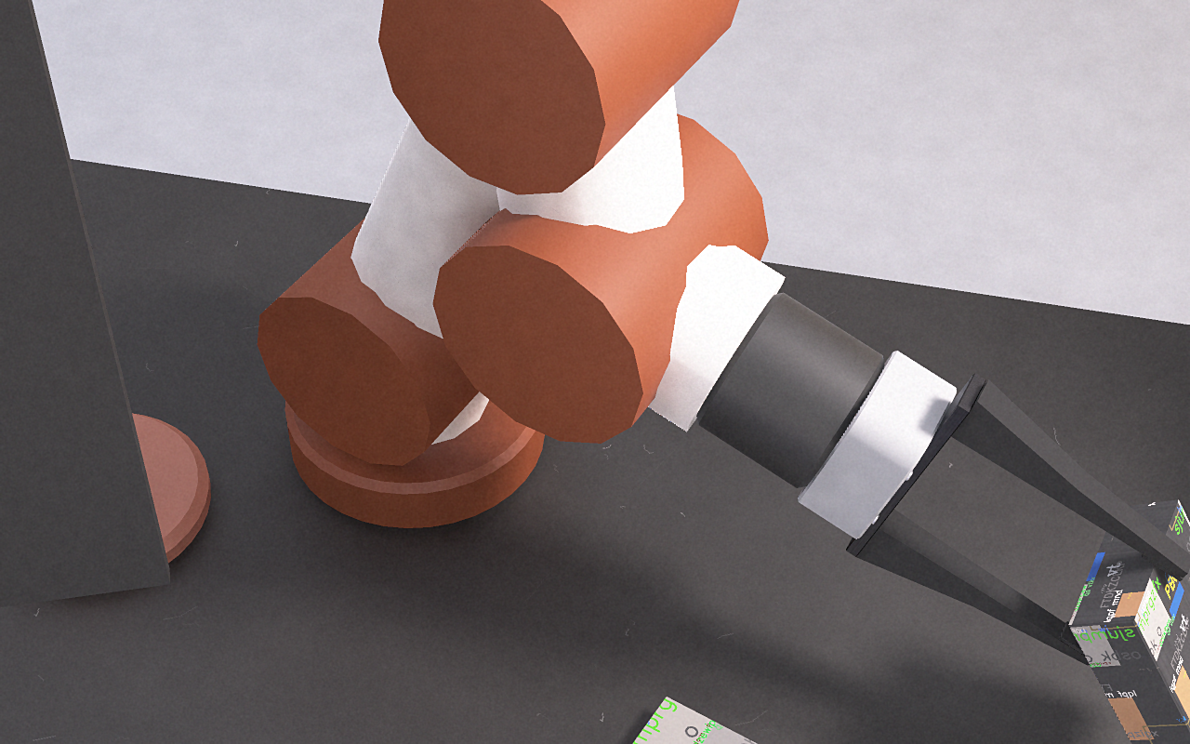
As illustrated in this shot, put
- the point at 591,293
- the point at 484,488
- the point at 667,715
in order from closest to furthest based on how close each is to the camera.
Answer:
the point at 591,293
the point at 667,715
the point at 484,488

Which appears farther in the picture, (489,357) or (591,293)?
(489,357)

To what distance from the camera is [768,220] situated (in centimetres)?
211.4

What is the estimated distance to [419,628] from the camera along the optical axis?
90.3cm

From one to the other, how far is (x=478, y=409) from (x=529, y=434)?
3.0 centimetres

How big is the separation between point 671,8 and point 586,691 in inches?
13.52

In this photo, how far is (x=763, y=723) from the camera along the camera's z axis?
86.6 cm

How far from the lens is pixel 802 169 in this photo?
2183 millimetres

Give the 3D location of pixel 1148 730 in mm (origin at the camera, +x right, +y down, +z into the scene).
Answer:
(236, 153, 767)

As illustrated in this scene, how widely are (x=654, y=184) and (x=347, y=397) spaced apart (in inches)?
9.05

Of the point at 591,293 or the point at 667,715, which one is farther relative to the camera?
the point at 667,715

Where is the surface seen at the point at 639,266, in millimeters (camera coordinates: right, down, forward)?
(18, -44, 750)

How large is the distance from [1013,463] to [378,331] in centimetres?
30.2

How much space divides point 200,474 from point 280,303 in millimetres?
124

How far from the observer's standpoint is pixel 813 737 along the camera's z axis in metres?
0.860

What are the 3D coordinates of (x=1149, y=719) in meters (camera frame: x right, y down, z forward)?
(0.235, 0.147, 0.763)

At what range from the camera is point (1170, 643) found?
2.478ft

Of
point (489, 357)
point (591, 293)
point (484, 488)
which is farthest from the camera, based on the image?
point (484, 488)

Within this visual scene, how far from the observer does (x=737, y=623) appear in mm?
908

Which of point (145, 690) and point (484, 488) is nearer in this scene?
point (145, 690)

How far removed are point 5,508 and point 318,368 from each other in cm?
23.5

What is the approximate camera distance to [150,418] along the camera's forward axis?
0.981 m

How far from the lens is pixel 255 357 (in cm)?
103.9
